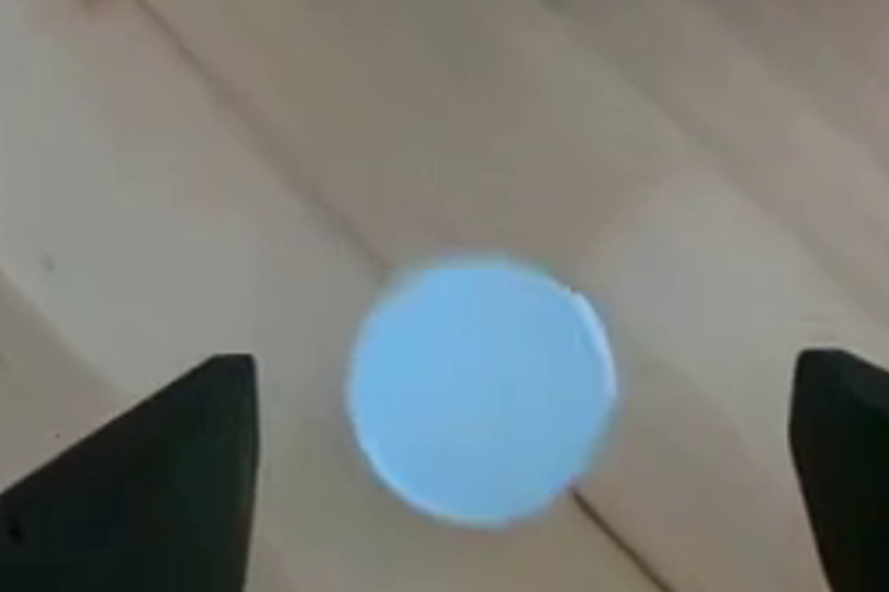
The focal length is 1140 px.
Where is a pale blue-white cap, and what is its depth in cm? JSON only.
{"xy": [481, 394], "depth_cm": 11.5}
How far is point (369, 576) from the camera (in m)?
0.17
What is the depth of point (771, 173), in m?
0.18
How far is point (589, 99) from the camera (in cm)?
17.9
